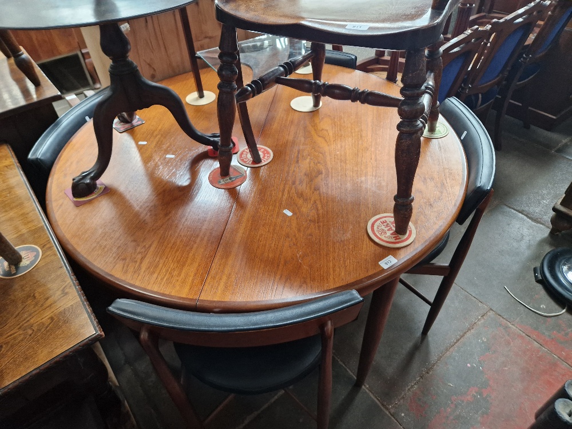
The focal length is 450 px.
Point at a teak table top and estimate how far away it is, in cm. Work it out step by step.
Position in the image: (249, 217)
Opposite edges: (55, 225), (464, 179)
Apparent size = √((464 - 55)² + (225 - 179)²) = 412 px
Real size ≈ 111.7 cm
Distance from the camera = focal length · real size / apparent size = 450 · 111.7 / 412 = 122.0 cm
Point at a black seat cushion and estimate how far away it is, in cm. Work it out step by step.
Position in the image: (252, 365)
Opposite edges: (185, 367), (318, 361)
Apparent size = √((318 - 185)² + (367 - 361)²) = 133 px
Real size ≈ 34.1 cm
Distance from the camera = focal length · real size / apparent size = 450 · 34.1 / 133 = 115.4 cm
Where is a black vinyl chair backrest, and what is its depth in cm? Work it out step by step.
Position in the image: (241, 321)
Opposite edges: (107, 311), (356, 316)
Apparent size = √((356 - 107)² + (316 - 311)²) = 249 px
Real size ≈ 46.4 cm
Distance from the camera = focal length · real size / apparent size = 450 · 46.4 / 249 = 83.9 cm
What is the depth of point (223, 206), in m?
1.230
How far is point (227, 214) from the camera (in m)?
1.204
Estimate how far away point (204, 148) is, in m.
1.462
